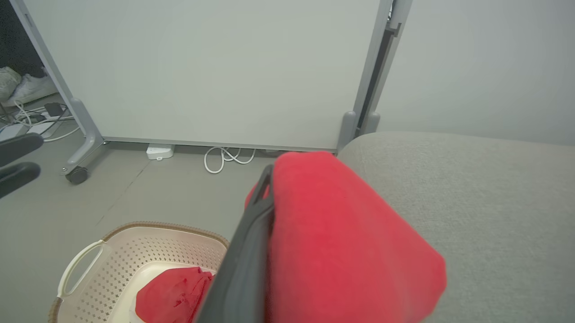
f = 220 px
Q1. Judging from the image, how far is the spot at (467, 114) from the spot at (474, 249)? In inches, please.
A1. 25.7 in

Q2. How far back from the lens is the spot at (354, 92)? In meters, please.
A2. 0.679 m

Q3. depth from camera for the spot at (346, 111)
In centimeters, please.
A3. 72.4 cm

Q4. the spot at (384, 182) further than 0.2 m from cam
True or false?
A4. true

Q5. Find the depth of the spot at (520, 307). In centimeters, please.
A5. 18.5 cm

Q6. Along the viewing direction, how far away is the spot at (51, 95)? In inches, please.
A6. 50.0 in

